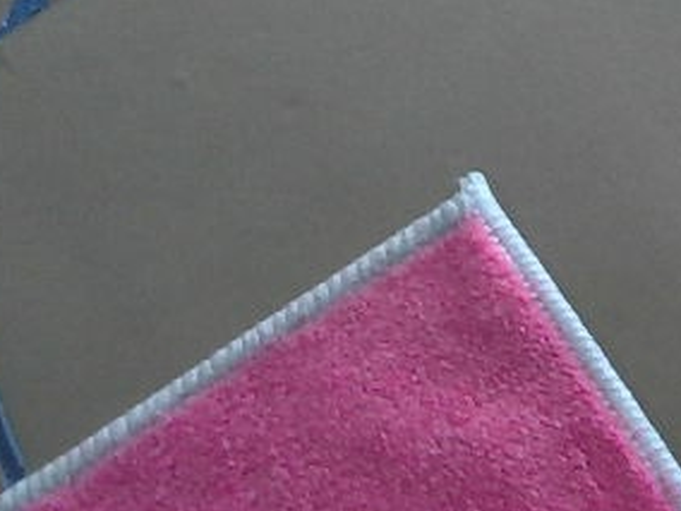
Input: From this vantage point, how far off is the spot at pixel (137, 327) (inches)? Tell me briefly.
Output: Roughly 10.9 in.
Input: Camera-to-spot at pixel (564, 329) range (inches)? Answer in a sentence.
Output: The camera is 9.6 in from the spot at pixel (564, 329).
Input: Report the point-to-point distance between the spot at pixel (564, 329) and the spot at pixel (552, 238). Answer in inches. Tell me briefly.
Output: Roughly 0.8 in.
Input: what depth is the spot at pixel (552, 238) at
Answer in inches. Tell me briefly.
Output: 9.8 in.
